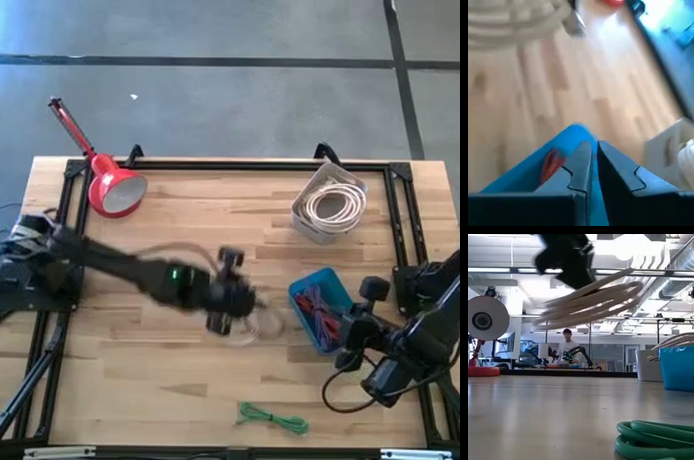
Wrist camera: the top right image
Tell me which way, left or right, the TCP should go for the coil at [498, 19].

left

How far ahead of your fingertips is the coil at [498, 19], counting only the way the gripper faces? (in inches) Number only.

12.4

